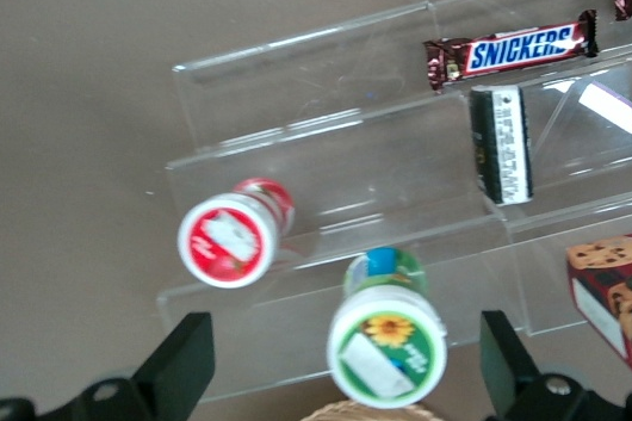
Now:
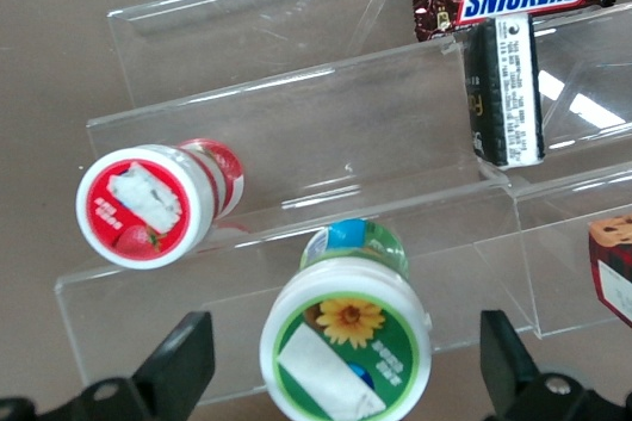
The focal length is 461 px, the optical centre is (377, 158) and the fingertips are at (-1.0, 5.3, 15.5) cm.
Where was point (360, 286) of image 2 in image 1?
[395, 307]
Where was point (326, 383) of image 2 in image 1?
[373, 371]
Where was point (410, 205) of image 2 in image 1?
[428, 235]
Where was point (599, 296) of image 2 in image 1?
[574, 305]
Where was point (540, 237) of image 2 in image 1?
[533, 251]
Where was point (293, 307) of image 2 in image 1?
[351, 321]
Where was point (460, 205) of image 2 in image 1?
[467, 235]
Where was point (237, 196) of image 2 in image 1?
[290, 223]
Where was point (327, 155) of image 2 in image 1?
[359, 189]
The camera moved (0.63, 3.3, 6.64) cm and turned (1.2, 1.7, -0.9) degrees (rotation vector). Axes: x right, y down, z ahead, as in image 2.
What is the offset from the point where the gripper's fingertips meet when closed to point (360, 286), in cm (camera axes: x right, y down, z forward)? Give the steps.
Same point in image 1: (395, 307)
Lens distortion: small
Without the rotation = (395, 307) rotated by (-1.2, -1.7, 0.9) degrees = (379, 318)
Parallax in y = 318 − 286 = 32 px
Pixels from centre = 318 − 158 = 160 px
Depth = (focal length × move down − pixels from centre × move ahead) / parallax = (461 × 3.3 − 160 × 6.64) / 32 = (1521.3 − 1062.4) / 32 = 458.9 / 32 = 14.3 cm
Right of the camera = (x − centre x) × depth / focal length = (360 − 377) × 14.3 / 461 = -0.5 cm
Down from the camera = (y − centre y) × depth / focal length = (286 − 158) × 14.3 / 461 = 4.0 cm
From the fingertips = (right, down, depth) − fingertips = (-0.5, 4.0, 14.3) − (-1.0, 5.3, 15.5) = (0.5, -1.3, -1.2) cm
Between the fingers? maybe
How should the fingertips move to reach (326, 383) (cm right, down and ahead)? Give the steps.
Same point in image 1: (373, 371)
Lens distortion: small
Without the rotation = (373, 371) rotated by (-1.2, -1.7, 0.9) degrees = (356, 383)
Parallax in x = 356 − 326 = 30 px
Pixels from centre = 356 − 377 = -21 px
Depth = (focal length × move right − pixels from centre × move ahead) / parallax = (461 × 0.63 − (-21) × 6.64) / 30 = (290.43 − (-139.44)) / 30 = 429.87 / 30 = 14.3 cm
Right of the camera = (x − centre x) × depth / focal length = (326 − 377) × 14.3 / 461 = -1.6 cm
Down from the camera = (y − centre y) × depth / focal length = (383 − 158) × 14.3 / 461 = 7.0 cm
From the fingertips = (right, down, depth) − fingertips = (-1.6, 7.0, 14.3) − (-1.0, 5.3, 15.5) = (-0.6, 1.7, -1.2) cm
Between the fingers? maybe
